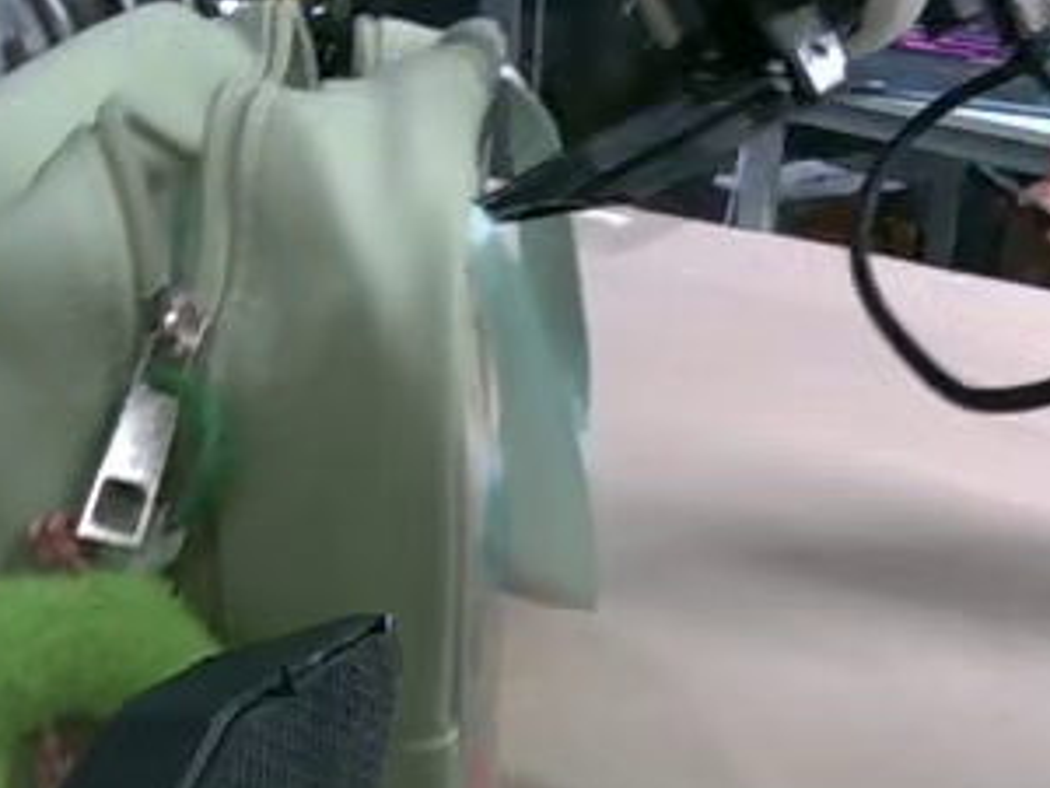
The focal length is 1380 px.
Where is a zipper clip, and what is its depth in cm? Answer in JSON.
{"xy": [134, 457], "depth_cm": 18.2}
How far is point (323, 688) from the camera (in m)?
0.087
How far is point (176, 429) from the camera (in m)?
0.188
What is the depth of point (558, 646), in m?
0.373
